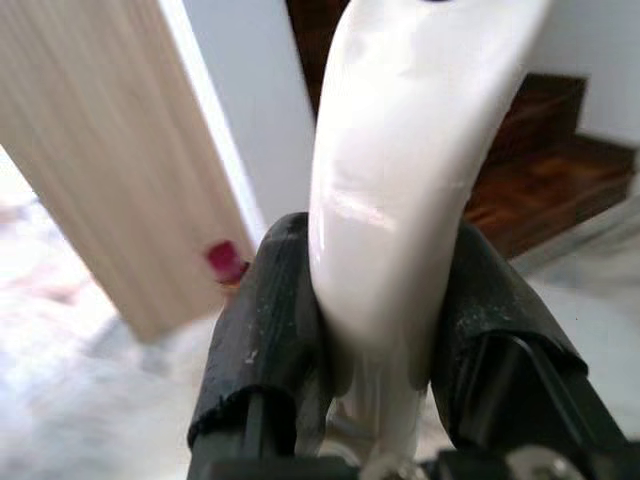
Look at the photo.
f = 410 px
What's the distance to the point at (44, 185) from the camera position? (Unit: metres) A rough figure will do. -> 0.99 m.
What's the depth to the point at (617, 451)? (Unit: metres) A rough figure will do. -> 0.07 m.
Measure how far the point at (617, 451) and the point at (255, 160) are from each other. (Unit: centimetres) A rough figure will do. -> 72 cm.
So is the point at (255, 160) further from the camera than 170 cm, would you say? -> No.
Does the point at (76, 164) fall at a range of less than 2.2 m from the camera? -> Yes.
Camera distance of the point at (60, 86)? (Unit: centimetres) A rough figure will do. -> 91 cm.
